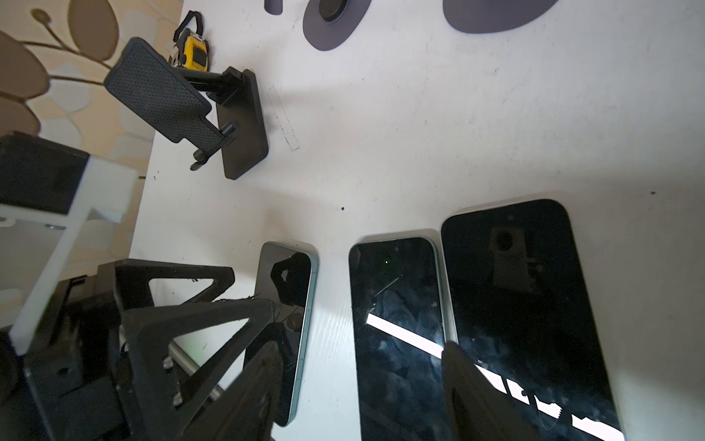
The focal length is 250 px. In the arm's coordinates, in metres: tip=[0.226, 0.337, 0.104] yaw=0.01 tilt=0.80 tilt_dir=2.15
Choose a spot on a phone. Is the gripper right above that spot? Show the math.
Phone: pixel (397, 322)
Going straight down, the gripper lands at: (420, 313)
Error right in the image ≈ -0.017 m
Error up in the image ≈ -0.007 m
Image right, in the arm's axes = (cos(yaw), sin(yaw)) = (cos(0.01), sin(0.01)) = (1.000, 0.010)
Image up, in the arm's axes = (-sin(yaw), cos(yaw)) = (-0.010, 1.000)
Move = error right × image right + error up × image up = -0.017 × (1.000, 0.010) + (-0.007) × (-0.010, 1.000) = (-0.017, -0.007) m
Target = tip + move = (0.226, 0.337) + (-0.017, -0.007) = (0.209, 0.330) m
Distance to move = √((-0.017)² + (-0.007)²) = 0.018 m
Lined up (within 0.02 m)? 0.018 < 0.02, so yes
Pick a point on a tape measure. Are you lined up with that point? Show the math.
Tape measure: pixel (189, 51)
Going straight down, the gripper lands at: (420, 313)
Error right in the image ≈ -0.298 m
Error up in the image ≈ 0.301 m
Image right, in the arm's axes = (cos(yaw), sin(yaw)) = (cos(0.01), sin(0.01)) = (1.000, 0.010)
Image up, in the arm's axes = (-sin(yaw), cos(yaw)) = (-0.010, 1.000)
Move = error right × image right + error up × image up = -0.298 × (1.000, 0.010) + 0.301 × (-0.010, 1.000) = (-0.301, 0.298) m
Target = tip + move = (0.226, 0.337) + (-0.301, 0.298) = (-0.075, 0.635) m
Distance to move = √((-0.301)² + 0.298²) = 0.424 m
Lined up (within 0.02 m)? 0.424 ≥ 0.02, so no
